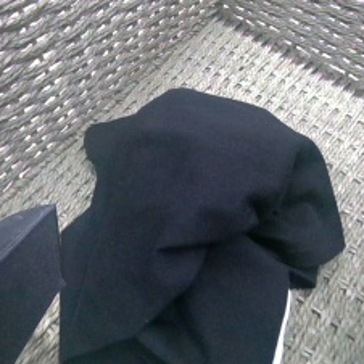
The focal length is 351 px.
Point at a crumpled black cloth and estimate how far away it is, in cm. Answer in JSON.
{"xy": [199, 234], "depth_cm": 13.7}
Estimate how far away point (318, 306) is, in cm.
21.3
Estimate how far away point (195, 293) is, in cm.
15.1
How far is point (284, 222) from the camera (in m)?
0.195
